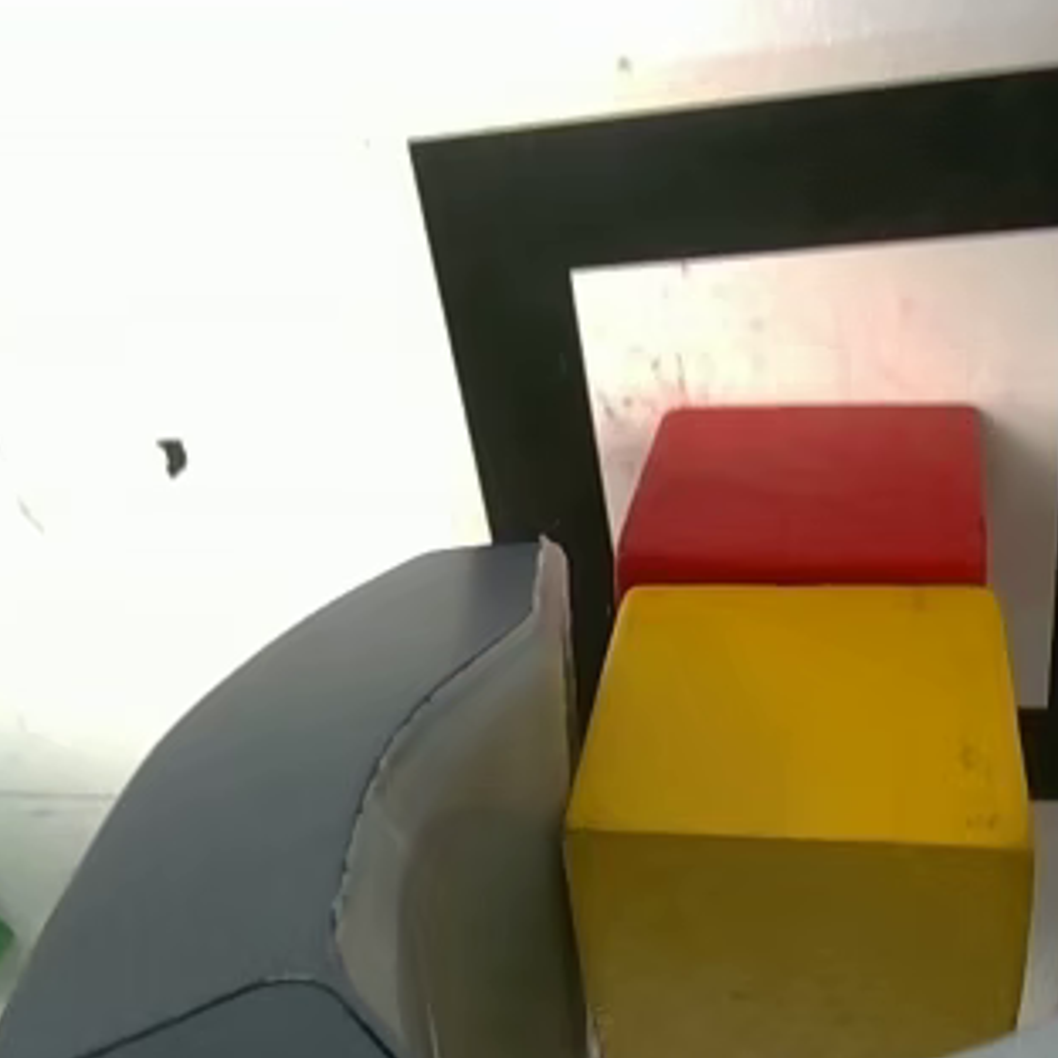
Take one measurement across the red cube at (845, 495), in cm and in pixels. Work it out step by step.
Physical size: about 4.0 cm
Opposite edges: (630, 499), (983, 493)
Size in the image = sqrt((983 - 630)^2 + (499 - 493)^2) = 353 px
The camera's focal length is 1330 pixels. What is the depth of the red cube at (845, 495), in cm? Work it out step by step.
Distance from the camera = focal length * physical size / size in the image = 1330 * 4.0 / 353 = 15.1 cm
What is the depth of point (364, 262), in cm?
17.6
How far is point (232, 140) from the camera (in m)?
0.17
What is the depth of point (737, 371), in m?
0.17
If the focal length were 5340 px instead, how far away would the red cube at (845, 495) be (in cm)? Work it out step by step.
Distance from the camera = focal length * physical size / size in the image = 5340 * 4.0 / 353 = 60.5 cm
